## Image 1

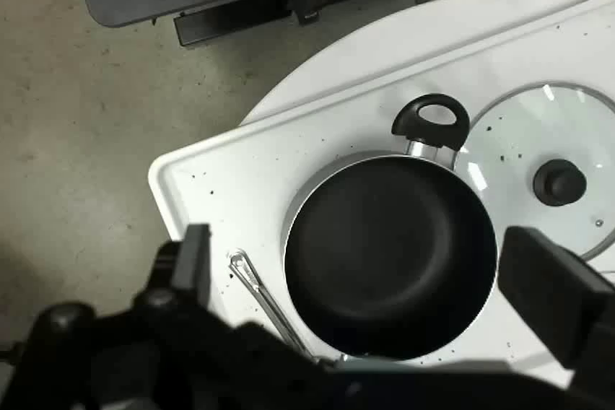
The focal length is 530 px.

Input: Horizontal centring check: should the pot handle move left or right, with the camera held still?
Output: Left
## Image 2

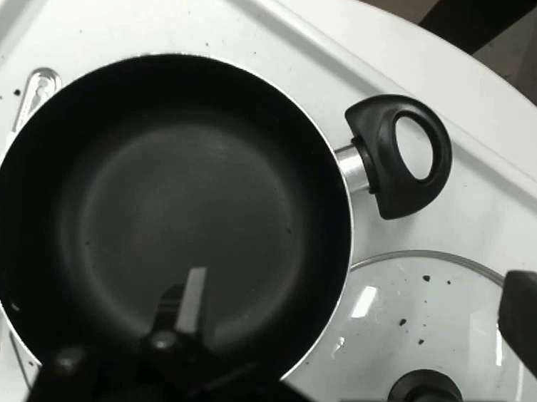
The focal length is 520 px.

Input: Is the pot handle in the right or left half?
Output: Right
